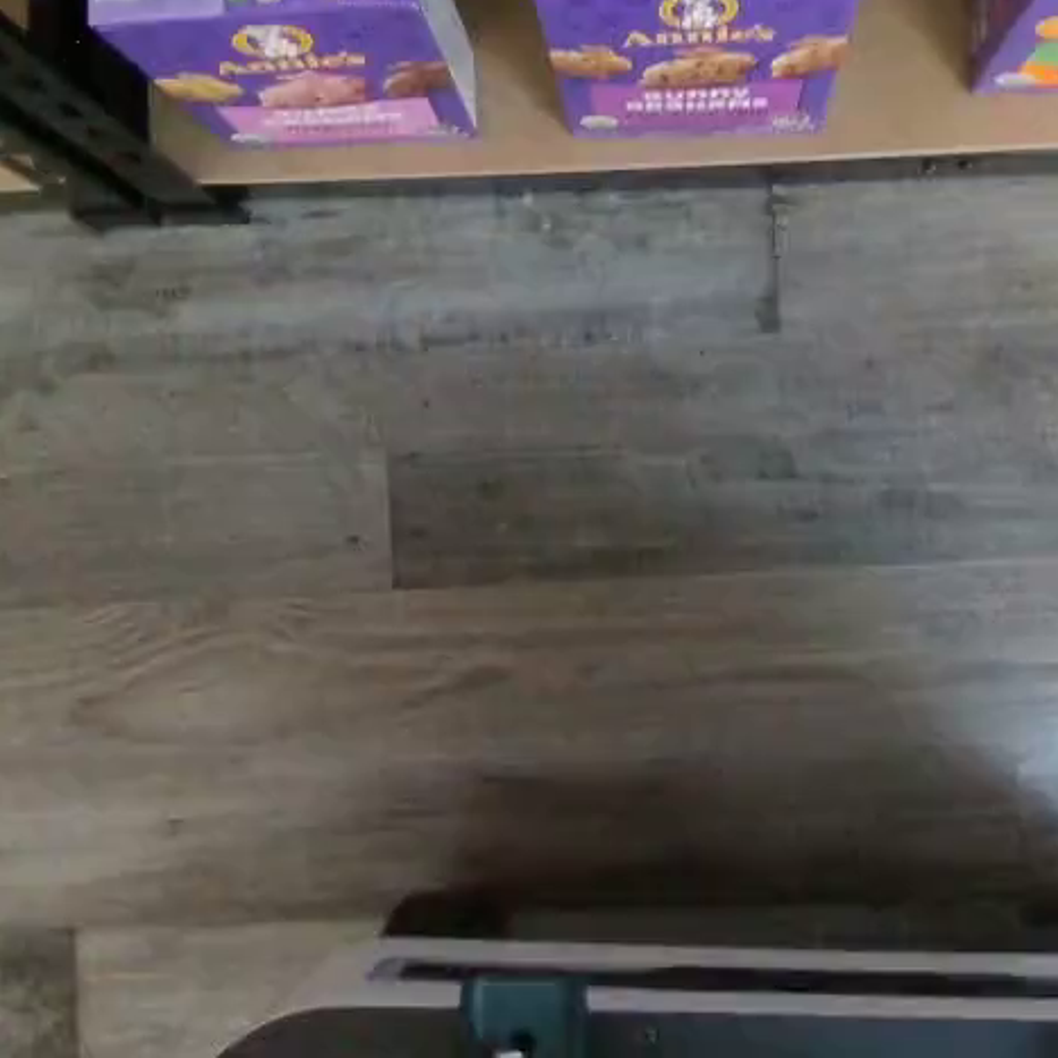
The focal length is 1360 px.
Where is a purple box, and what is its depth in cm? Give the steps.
Position in the image: (660, 50)
Edge pixels: (551, 54), (843, 54)
Apparent size = 843 - 551 = 292 px
Physical size ≈ 13.7 cm
Distance = focal length × physical size / apparent size = 1360 × 13.7 / 292 = 63.8 cm
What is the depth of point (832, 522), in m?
0.813
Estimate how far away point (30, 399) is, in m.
0.845
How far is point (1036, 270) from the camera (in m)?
0.814
